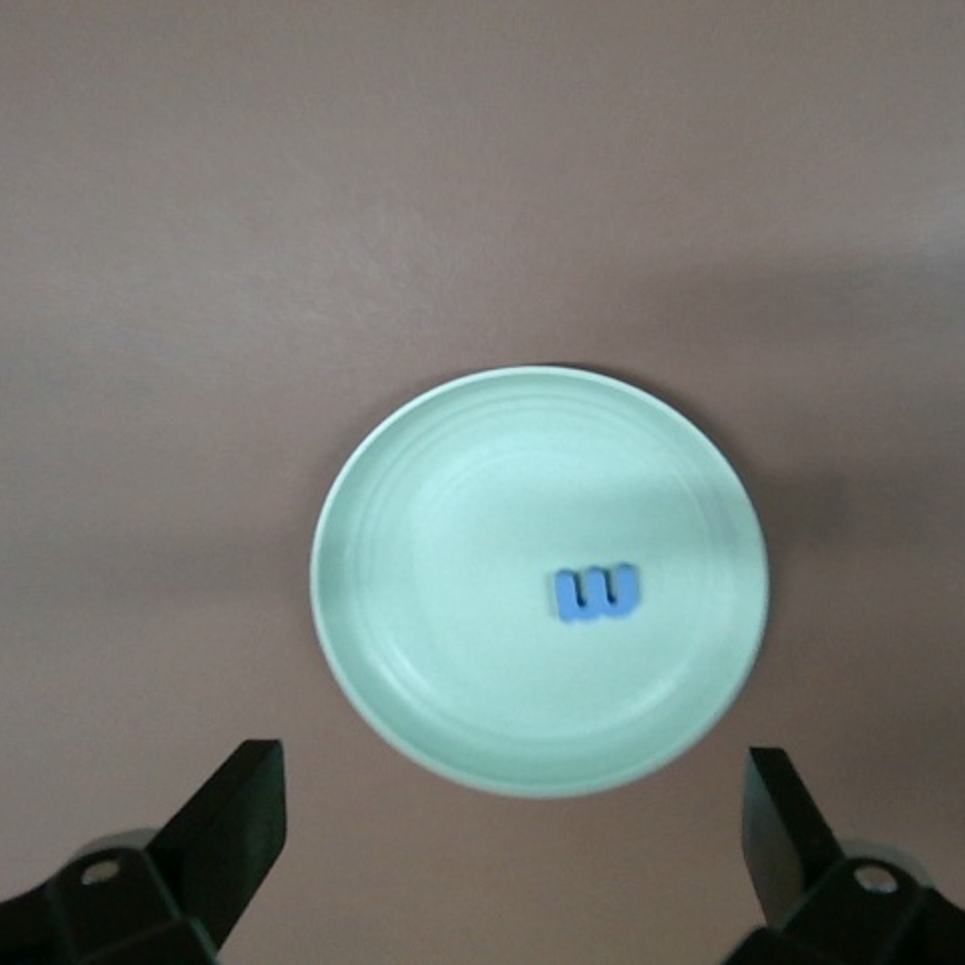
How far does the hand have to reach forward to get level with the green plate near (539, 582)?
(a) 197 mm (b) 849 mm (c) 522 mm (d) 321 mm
(a)
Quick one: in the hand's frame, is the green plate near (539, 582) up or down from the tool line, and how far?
Up by 3 mm
